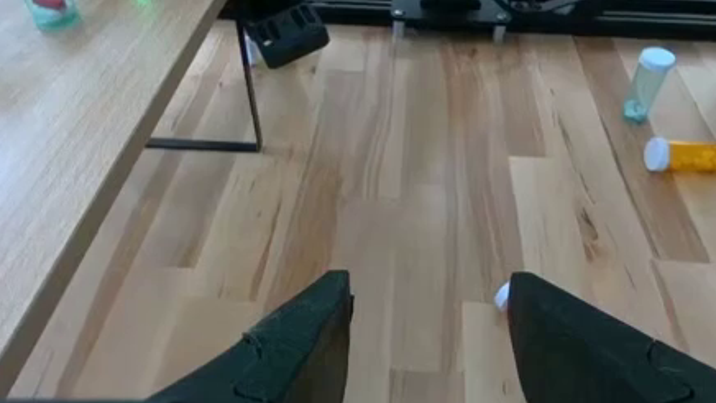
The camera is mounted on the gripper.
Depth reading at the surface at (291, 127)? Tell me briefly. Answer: Looks like 460 millimeters.
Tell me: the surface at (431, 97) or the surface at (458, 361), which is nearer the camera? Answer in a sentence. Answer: The surface at (458, 361) is closer to the camera.
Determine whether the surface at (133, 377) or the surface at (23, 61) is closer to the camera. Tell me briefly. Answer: The surface at (23, 61), it seems.
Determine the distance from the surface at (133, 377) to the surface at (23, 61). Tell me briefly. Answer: ~176 millimeters
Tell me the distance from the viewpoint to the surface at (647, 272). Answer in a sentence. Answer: The depth is 345 millimeters.
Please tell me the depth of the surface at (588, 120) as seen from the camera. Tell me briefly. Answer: Somewhere near 458 millimeters.
